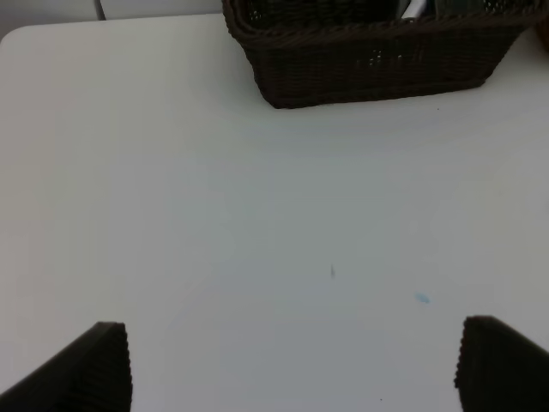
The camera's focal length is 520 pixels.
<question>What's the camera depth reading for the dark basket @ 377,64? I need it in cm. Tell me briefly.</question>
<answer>Approximately 49.5 cm.</answer>
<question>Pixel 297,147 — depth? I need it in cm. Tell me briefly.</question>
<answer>50.8 cm from the camera.</answer>
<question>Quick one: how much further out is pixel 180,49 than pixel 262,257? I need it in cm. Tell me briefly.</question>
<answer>16.4 cm behind.</answer>
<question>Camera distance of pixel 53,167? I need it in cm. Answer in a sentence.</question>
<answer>It's 49.1 cm away.</answer>
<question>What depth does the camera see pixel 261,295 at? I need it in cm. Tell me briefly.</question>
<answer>Roughly 41.2 cm from the viewpoint.</answer>
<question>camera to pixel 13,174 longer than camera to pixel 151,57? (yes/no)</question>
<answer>no</answer>
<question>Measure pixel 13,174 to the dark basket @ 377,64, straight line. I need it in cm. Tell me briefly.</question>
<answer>Looks like 35.5 cm.</answer>
